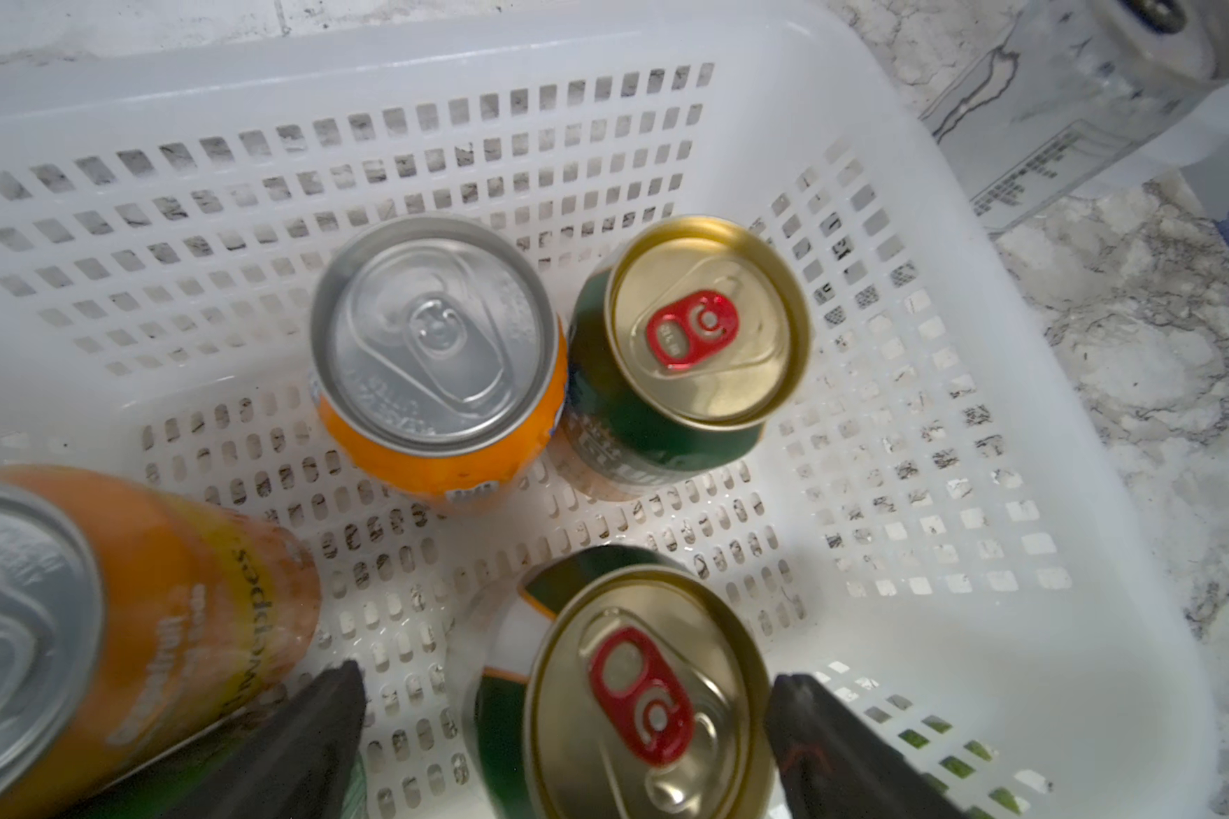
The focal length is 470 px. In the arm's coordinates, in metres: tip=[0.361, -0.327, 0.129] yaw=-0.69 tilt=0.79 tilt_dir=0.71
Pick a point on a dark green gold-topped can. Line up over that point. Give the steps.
Dark green gold-topped can: at (641, 720)
Where the gripper would land: (564, 694)
Gap right in the image ≈ 0.015 m
Gap up in the image ≈ -0.004 m
Image right, in the arm's axes = (cos(yaw), sin(yaw)) = (cos(-0.69), sin(-0.69)) = (0.771, -0.637)
Image up, in the arm's axes = (-sin(yaw), cos(yaw)) = (0.637, 0.771)
Move = gap right · image right + gap up · image up = 0.015 · (0.771, -0.637) + (-0.004) · (0.637, 0.771) = (0.009, -0.013) m
New position = tip + move = (0.361, -0.327) + (0.009, -0.013) = (0.370, -0.340) m
Length of the move = √(0.009² + (-0.013)²) = 0.016 m
Lined up to begin with (within 0.02 m)? 0.016 < 0.02, so yes
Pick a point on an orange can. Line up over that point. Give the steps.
Orange can: at (438, 348)
Where the gripper would land: (564, 694)
Gap right in the image ≈ -0.028 m
Gap up in the image ≈ 0.065 m
Image right, in the arm's axes = (cos(yaw), sin(yaw)) = (cos(-0.69), sin(-0.69)) = (0.771, -0.637)
Image up, in the arm's axes = (-sin(yaw), cos(yaw)) = (0.637, 0.771)
Move = gap right · image right + gap up · image up = -0.028 · (0.771, -0.637) + 0.065 · (0.637, 0.771) = (0.020, 0.068) m
New position = tip + move = (0.361, -0.327) + (0.020, 0.068) = (0.381, -0.259) m
Length of the move = √(0.020² + 0.068²) = 0.071 m
Lined up to begin with (within 0.02 m)? 0.071 ≥ 0.02, so no
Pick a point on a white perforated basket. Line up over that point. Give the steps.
White perforated basket: at (394, 64)
Where the gripper would land: (564, 694)
Gap right in the image ≈ -0.049 m
Gap up in the image ≈ 0.158 m
Image right, in the arm's axes = (cos(yaw), sin(yaw)) = (cos(-0.69), sin(-0.69)) = (0.771, -0.637)
Image up, in the arm's axes = (-sin(yaw), cos(yaw)) = (0.637, 0.771)
Move = gap right · image right + gap up · image up = -0.049 · (0.771, -0.637) + 0.158 · (0.637, 0.771) = (0.063, 0.153) m
New position = tip + move = (0.361, -0.327) + (0.063, 0.153) = (0.424, -0.174) m
Length of the move = √(0.063² + 0.153²) = 0.165 m
Lined up to begin with (within 0.02 m)? 0.165 ≥ 0.02, so no
